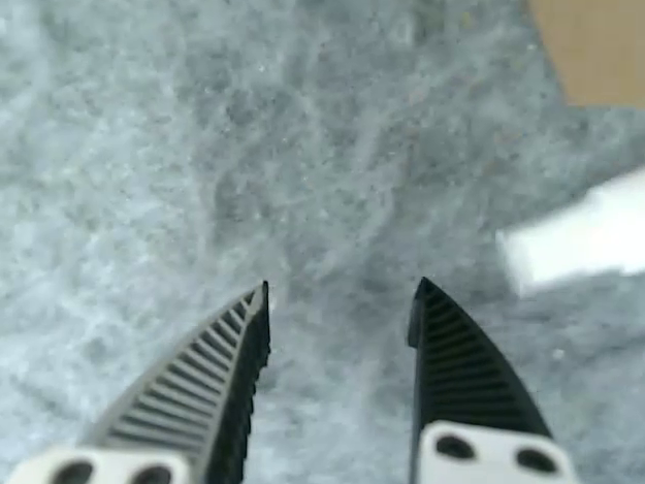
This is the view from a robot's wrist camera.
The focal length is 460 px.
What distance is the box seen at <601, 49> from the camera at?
84 millimeters, roughly.
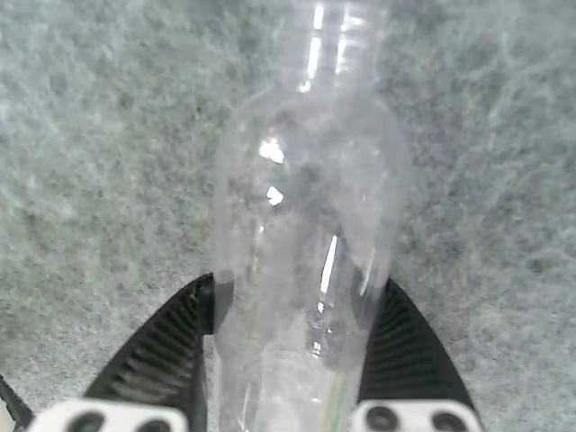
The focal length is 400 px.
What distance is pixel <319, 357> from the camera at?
125 millimeters, roughly.
